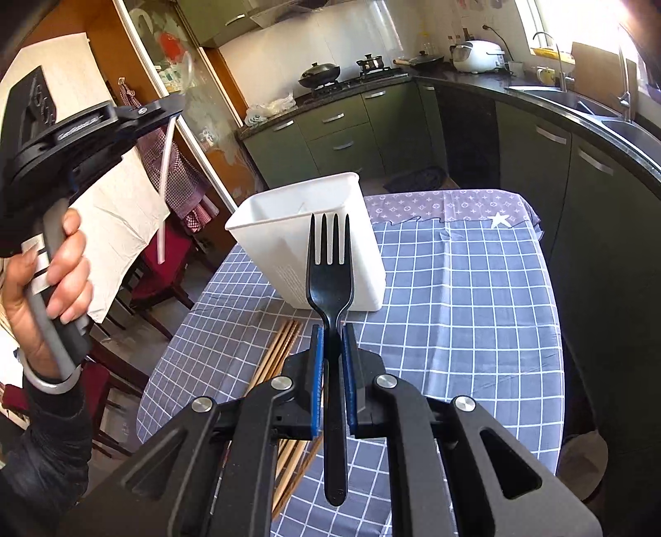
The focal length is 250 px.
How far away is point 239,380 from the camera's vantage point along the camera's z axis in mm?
304

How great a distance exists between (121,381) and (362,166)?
220.8 cm

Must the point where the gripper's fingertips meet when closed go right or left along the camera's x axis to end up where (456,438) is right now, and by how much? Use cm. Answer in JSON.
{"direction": "right", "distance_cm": 3.5}

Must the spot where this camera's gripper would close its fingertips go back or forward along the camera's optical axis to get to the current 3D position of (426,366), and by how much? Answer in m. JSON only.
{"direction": "forward", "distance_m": 0.104}

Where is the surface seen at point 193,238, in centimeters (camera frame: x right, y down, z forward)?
(-89.6, -22.8, 151.6)

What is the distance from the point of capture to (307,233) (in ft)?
0.737

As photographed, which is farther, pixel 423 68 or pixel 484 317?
pixel 423 68

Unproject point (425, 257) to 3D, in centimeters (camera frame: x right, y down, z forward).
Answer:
(13.3, -2.0, 33.0)

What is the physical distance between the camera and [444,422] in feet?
0.205

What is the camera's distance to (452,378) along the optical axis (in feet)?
0.704

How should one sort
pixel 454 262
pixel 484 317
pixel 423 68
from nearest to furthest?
pixel 484 317
pixel 454 262
pixel 423 68

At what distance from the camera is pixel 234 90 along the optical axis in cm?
157.5

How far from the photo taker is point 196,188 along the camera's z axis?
1.180 metres

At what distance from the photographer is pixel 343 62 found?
1.536 m

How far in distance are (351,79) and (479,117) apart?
3.801 ft

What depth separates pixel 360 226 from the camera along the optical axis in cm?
22.3

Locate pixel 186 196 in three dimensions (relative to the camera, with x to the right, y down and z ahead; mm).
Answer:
(-753, -408, 1158)

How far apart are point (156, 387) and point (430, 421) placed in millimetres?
468

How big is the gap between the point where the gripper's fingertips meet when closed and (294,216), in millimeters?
122

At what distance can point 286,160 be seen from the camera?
66.07 inches

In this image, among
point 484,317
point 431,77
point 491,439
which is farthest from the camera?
point 431,77

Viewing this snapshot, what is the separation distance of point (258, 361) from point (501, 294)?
31.9cm

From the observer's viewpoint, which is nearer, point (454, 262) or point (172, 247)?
point (454, 262)

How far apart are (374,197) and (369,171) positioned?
1.442 meters

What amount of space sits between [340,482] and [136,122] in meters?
0.224

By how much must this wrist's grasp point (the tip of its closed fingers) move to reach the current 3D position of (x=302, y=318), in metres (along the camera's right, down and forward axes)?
(-0.037, 0.025, 0.211)

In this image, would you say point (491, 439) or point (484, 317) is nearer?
point (491, 439)
